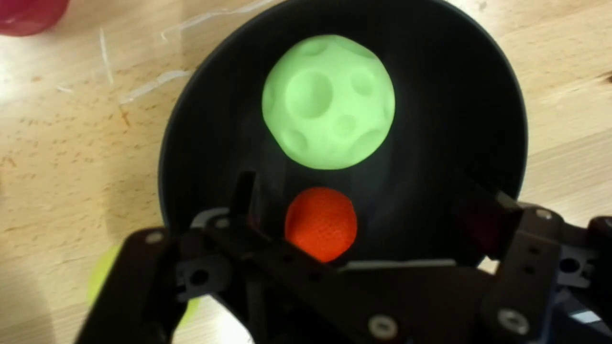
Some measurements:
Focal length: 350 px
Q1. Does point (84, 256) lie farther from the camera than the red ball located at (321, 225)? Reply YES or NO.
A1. YES.

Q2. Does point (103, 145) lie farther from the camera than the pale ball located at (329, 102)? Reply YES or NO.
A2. YES.

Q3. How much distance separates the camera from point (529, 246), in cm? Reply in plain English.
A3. Point (529, 246) has a depth from the camera of 8.9 cm.

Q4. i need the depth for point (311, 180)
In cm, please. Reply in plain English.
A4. Point (311, 180) appears at a camera distance of 22.4 cm.

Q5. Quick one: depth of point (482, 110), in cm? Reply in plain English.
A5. Point (482, 110) sits 17.9 cm from the camera.

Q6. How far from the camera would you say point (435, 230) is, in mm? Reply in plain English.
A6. Point (435, 230) has a depth from the camera of 214 mm.

